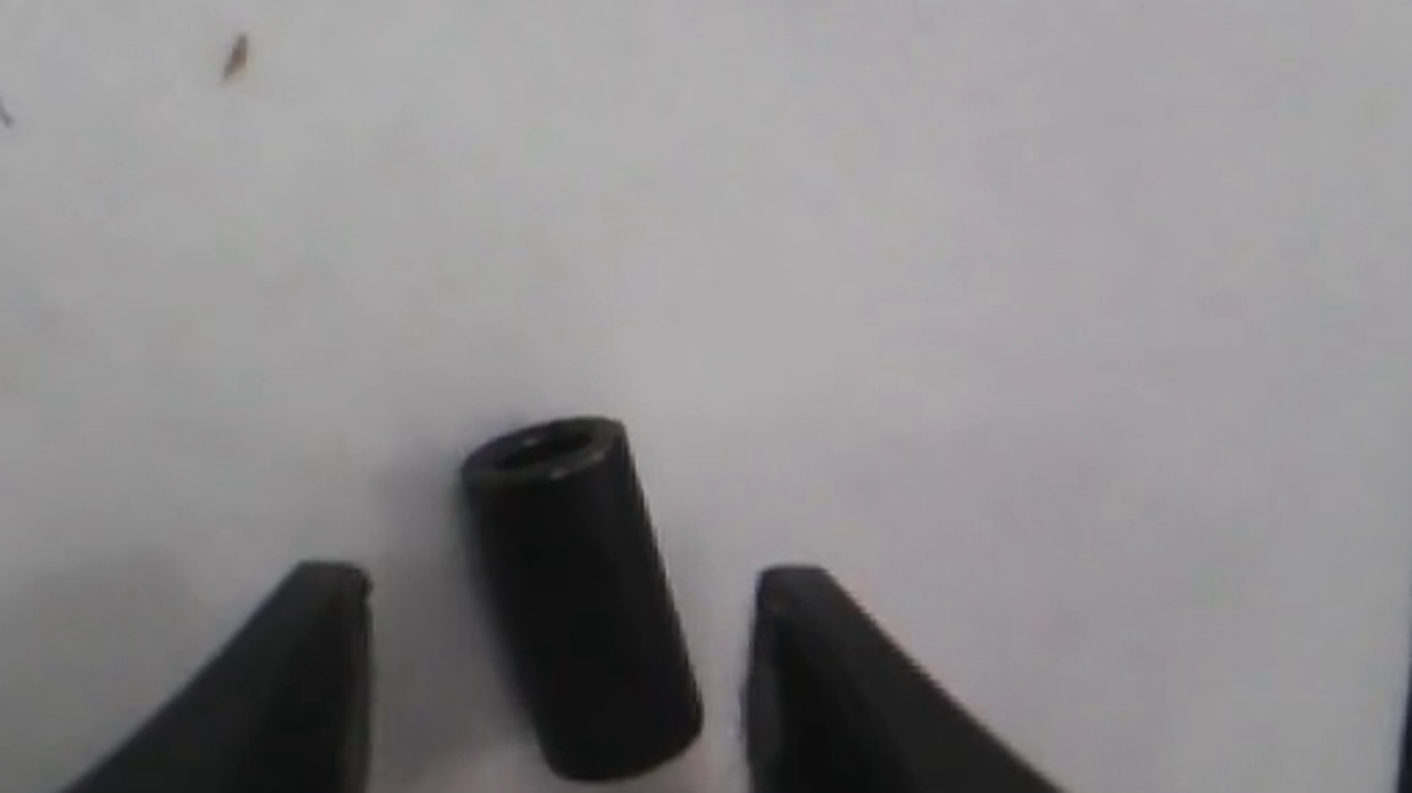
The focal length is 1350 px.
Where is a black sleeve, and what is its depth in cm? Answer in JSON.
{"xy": [587, 609], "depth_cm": 14.1}
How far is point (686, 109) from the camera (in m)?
0.16
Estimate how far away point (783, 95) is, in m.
0.16
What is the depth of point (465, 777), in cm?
15.3
